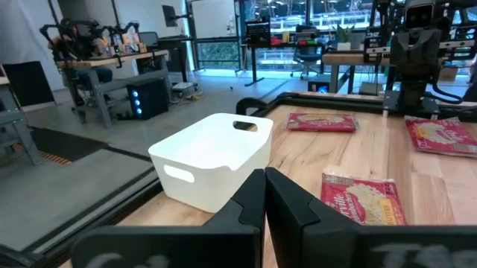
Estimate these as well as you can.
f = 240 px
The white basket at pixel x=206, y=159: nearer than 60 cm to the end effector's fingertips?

Yes.

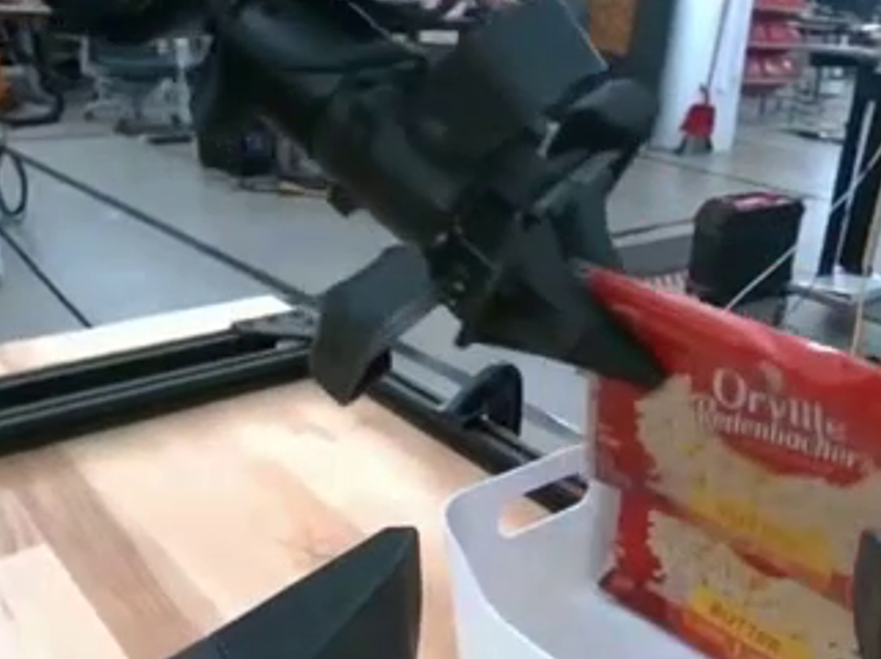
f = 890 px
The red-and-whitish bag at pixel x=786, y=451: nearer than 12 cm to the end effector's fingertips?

No.

